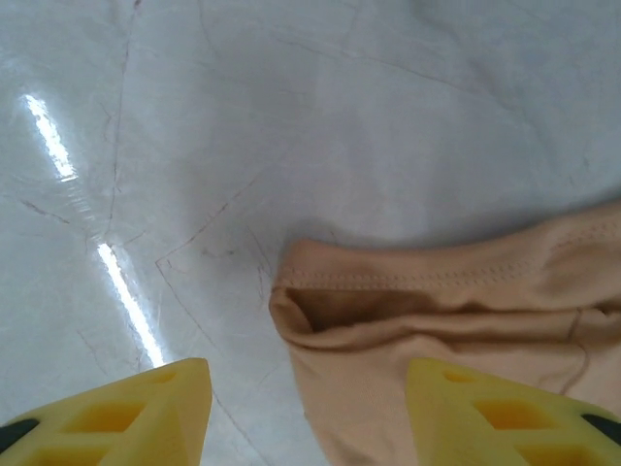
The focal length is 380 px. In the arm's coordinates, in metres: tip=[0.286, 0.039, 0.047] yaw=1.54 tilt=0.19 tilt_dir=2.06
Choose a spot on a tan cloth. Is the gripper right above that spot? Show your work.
Tan cloth: at (522, 306)
Spot straight below the gripper: (294, 324)
Offset right in the image ≈ 0.073 m
Offset up in the image ≈ 0.000 m
Image right, in the arm's axes = (cos(yaw), sin(yaw)) = (cos(1.54), sin(1.54)) = (0.031, 1.000)
Image up, in the arm's axes = (-sin(yaw), cos(yaw)) = (-1.000, 0.031)
Move = offset right × image right + offset up × image up = 0.073 × (0.031, 1.000) + 0.000 × (-1.000, 0.031) = (0.002, 0.073) m
Goal = tip + move = (0.286, 0.039) + (0.002, 0.073) = (0.288, 0.112) m
Length of the move = √(0.002² + 0.073²) = 0.073 m
Lined up (within 0.02 m)? 0.073 ≥ 0.02, so no
